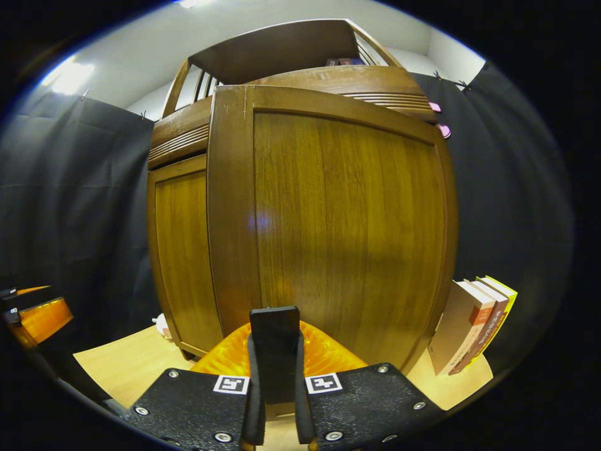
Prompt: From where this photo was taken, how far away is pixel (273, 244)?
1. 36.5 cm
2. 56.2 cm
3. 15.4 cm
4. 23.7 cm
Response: 3. 15.4 cm

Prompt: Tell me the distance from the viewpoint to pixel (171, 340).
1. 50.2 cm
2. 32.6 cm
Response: 1. 50.2 cm

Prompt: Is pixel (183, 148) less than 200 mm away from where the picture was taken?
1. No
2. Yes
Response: 1. No

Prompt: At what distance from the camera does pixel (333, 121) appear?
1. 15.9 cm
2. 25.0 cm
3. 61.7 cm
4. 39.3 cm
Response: 1. 15.9 cm

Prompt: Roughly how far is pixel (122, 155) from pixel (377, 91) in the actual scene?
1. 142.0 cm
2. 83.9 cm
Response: 1. 142.0 cm

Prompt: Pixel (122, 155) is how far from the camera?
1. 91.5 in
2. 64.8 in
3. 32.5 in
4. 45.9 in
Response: 3. 32.5 in

